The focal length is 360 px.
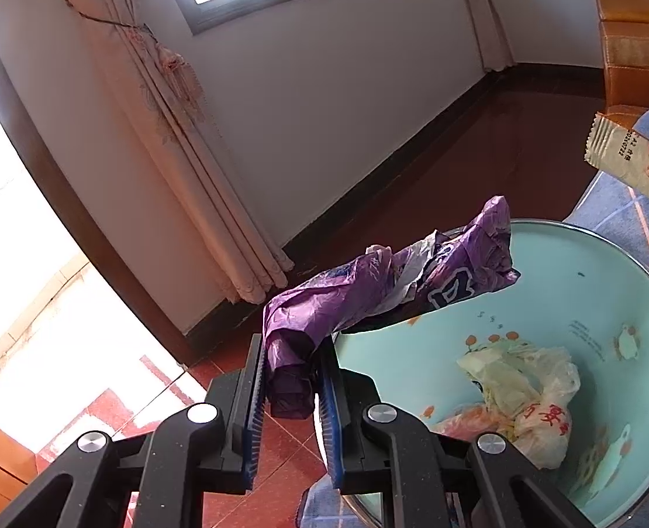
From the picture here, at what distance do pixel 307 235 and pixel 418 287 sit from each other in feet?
3.836

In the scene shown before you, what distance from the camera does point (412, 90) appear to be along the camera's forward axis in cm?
155.7

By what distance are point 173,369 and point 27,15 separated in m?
1.188

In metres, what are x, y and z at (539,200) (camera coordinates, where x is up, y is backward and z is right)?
(0.232, -1.181, 0.823)

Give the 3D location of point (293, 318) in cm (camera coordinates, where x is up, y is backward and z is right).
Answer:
(-1.6, -10.4, -0.9)

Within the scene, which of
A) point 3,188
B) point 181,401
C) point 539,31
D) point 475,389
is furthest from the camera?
point 539,31

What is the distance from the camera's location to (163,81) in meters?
0.699

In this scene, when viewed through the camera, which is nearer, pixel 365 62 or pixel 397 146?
pixel 365 62

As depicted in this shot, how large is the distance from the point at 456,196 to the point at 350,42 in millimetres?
741

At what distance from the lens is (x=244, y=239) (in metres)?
0.956

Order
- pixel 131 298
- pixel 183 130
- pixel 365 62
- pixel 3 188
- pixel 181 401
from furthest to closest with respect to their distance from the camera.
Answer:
pixel 3 188
pixel 365 62
pixel 181 401
pixel 131 298
pixel 183 130

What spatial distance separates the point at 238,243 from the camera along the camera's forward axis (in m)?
0.956

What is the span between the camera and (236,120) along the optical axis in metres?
0.999

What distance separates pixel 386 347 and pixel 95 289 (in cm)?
208.7

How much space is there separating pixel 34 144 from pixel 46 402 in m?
1.264

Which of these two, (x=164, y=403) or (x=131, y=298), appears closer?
(x=131, y=298)

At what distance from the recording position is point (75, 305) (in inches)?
70.62

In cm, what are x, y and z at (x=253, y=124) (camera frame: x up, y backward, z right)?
(42.9, -104.4, -21.4)

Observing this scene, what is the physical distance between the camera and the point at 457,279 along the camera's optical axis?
14.4 centimetres

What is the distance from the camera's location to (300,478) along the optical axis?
0.729 meters

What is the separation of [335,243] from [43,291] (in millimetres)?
2023

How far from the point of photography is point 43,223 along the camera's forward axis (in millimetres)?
1786
